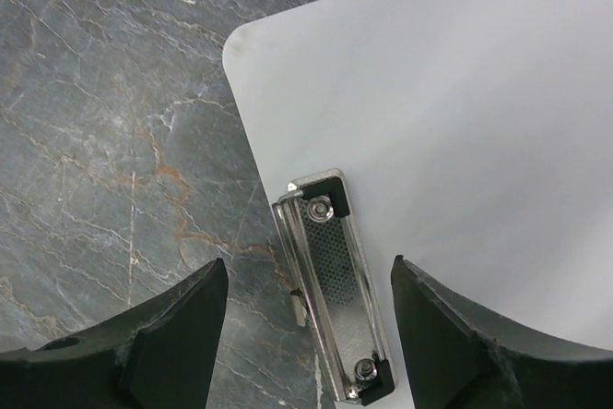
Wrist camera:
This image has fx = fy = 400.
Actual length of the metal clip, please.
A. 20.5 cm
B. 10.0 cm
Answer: B
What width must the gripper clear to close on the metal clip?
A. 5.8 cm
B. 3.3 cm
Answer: B
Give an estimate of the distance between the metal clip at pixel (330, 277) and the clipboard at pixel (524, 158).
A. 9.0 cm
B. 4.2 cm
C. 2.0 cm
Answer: A
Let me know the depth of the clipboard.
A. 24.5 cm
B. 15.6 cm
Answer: B
